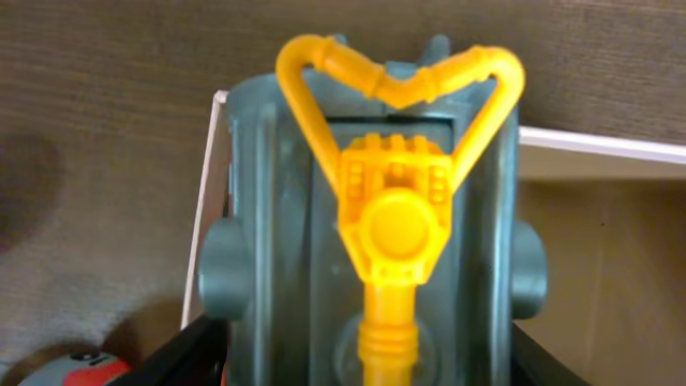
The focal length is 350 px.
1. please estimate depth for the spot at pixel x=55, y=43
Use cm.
21.3 cm.
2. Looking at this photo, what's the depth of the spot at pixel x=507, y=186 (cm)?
6.4 cm.
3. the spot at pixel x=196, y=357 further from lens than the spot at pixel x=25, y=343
No.
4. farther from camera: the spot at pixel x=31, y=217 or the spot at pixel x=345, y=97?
The spot at pixel x=31, y=217.
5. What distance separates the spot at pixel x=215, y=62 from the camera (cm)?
20.9 cm.
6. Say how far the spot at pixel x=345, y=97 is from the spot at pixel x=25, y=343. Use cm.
25.8 cm.
